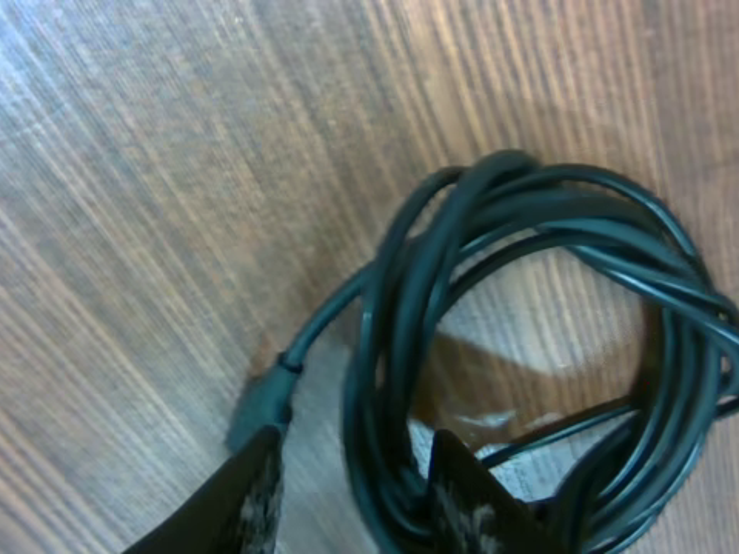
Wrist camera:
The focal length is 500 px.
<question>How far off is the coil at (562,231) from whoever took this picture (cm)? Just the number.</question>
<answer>10.8</answer>
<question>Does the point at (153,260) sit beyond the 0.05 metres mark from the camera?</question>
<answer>Yep.</answer>
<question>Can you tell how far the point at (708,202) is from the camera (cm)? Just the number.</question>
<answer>11.9</answer>
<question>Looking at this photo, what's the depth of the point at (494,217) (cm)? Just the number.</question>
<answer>9.9</answer>
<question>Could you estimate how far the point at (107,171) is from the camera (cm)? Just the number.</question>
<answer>10.2</answer>
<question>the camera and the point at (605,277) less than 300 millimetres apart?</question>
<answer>Yep.</answer>
